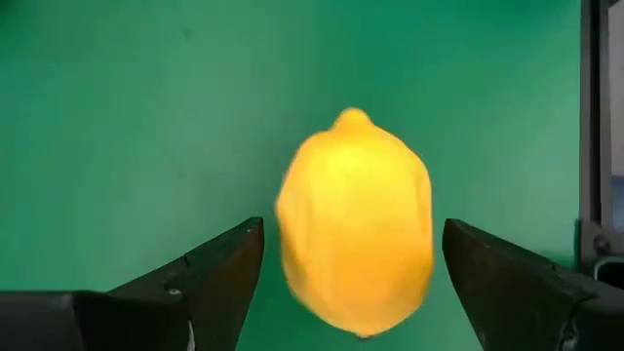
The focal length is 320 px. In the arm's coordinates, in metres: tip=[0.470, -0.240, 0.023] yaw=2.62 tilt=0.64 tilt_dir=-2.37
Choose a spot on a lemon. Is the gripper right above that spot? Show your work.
Lemon: at (355, 219)
Spot straight below the gripper: (343, 233)
Gap right in the image ≈ -0.001 m
Gap up in the image ≈ 0.003 m
Image right, in the arm's axes = (cos(yaw), sin(yaw)) = (cos(2.62), sin(2.62)) = (-0.867, 0.498)
Image up, in the arm's axes = (-sin(yaw), cos(yaw)) = (-0.498, -0.867)
Move = gap right × image right + gap up × image up = -0.001 × (-0.867, 0.498) + 0.003 × (-0.498, -0.867) = (-0.001, -0.003) m
Goal = tip + move = (0.470, -0.240) + (-0.001, -0.003) = (0.469, -0.243) m
Length of the move = √((-0.001)² + (-0.003)²) = 0.003 m
Lined up (within 0.02 m)? 0.003 < 0.02, so yes
